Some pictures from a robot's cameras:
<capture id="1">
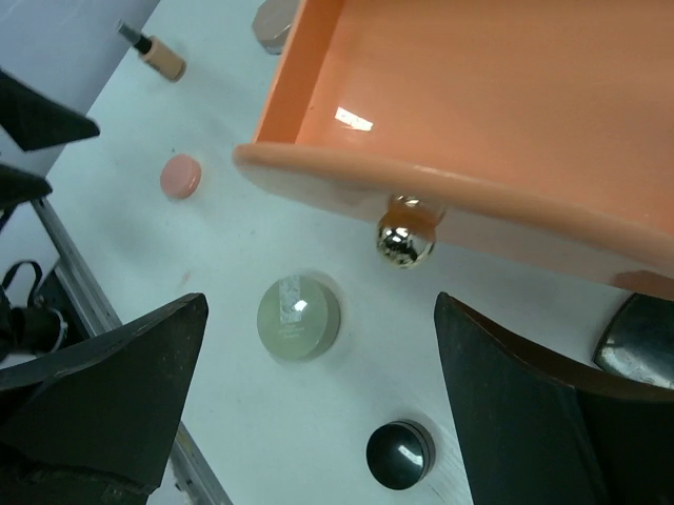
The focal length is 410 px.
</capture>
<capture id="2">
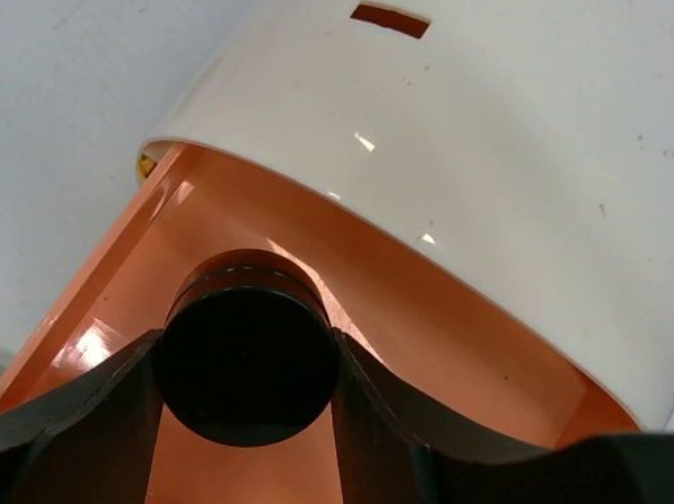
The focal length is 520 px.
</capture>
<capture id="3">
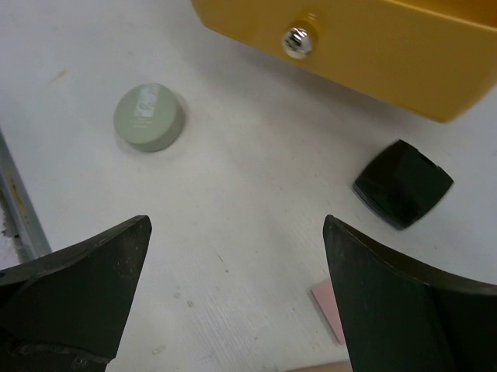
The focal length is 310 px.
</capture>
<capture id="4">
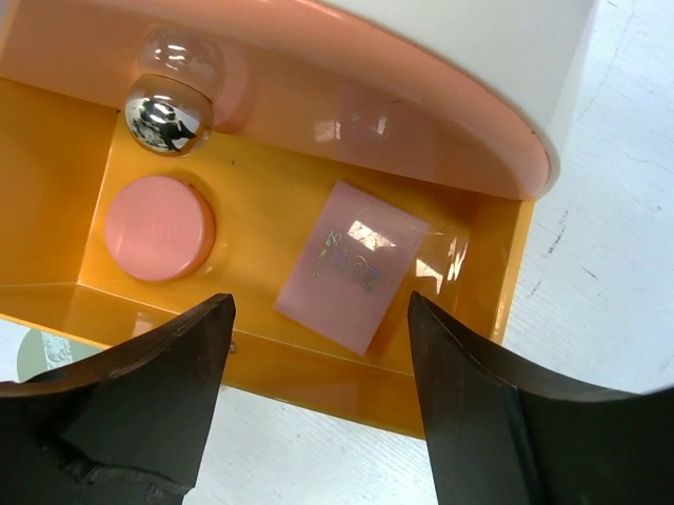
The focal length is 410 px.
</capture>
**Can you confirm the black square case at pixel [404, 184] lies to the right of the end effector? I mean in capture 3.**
Yes

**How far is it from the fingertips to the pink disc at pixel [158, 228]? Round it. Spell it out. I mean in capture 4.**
Four inches

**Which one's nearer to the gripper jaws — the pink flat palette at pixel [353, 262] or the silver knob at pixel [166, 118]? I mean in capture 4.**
The pink flat palette

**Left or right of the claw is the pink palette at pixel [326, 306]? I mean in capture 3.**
Right

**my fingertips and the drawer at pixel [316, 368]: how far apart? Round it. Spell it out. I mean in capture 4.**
Two inches

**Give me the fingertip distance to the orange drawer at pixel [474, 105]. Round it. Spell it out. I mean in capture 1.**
Four inches

